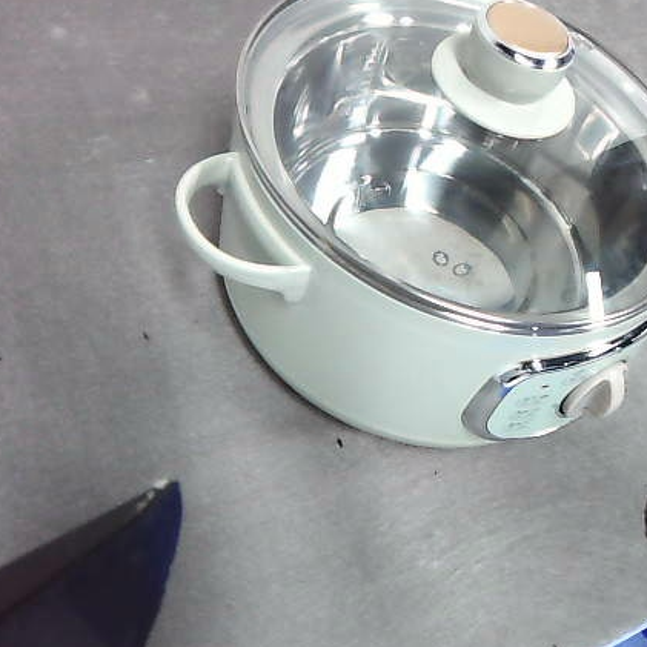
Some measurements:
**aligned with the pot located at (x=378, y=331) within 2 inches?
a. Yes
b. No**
a.

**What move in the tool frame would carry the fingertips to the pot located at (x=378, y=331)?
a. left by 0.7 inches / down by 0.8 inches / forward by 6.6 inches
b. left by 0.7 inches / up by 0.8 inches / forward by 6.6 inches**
a.

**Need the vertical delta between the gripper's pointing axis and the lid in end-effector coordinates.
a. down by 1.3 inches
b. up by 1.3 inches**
b.

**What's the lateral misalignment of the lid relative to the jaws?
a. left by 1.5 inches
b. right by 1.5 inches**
b.

